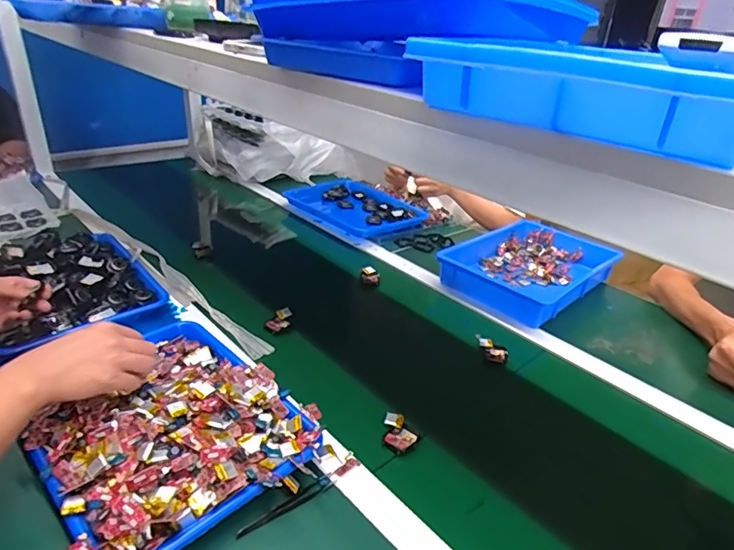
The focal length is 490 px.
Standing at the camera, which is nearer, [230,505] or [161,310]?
[230,505]

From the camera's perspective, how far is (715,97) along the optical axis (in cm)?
23.0

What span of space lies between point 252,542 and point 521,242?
2.720 feet

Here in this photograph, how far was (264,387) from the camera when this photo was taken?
2.026ft

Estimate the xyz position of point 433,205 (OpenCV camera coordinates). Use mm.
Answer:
(180, -188, 1316)

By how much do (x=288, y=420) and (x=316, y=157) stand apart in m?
0.954

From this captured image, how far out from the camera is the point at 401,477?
0.573 meters

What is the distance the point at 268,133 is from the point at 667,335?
40.49 inches

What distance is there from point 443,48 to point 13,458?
1.938ft

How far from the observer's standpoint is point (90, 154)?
1920 millimetres

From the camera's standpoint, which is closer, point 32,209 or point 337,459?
point 337,459

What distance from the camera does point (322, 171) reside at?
4.706 feet

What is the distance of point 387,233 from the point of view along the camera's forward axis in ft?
3.651

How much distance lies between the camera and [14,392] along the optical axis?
0.473 metres

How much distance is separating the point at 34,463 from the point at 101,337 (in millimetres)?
141

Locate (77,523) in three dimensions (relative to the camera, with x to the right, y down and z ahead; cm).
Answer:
(-26.6, 22.8, 46.1)

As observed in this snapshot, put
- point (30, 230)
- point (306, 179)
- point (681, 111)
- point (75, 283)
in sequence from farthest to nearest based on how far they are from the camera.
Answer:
point (306, 179), point (30, 230), point (75, 283), point (681, 111)

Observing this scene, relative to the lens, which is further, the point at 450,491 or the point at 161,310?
the point at 161,310

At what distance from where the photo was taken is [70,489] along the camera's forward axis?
0.482 m

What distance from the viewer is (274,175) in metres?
1.371

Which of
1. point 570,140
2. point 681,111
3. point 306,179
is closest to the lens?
point 681,111

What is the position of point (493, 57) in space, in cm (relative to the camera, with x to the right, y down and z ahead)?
(7.3, -12.6, 28.1)

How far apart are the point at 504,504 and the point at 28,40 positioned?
1.398m
